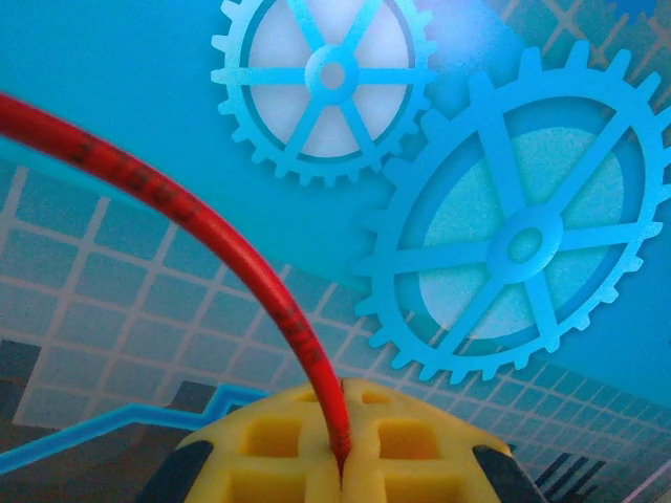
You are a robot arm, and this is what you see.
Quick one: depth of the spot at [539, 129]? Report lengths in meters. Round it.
0.27
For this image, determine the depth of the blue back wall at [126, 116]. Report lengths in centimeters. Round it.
20
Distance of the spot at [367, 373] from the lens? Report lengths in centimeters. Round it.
34
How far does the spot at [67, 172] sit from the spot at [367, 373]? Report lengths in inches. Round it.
10
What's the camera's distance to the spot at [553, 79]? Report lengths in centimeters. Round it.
26
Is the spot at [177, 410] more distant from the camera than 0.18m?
yes
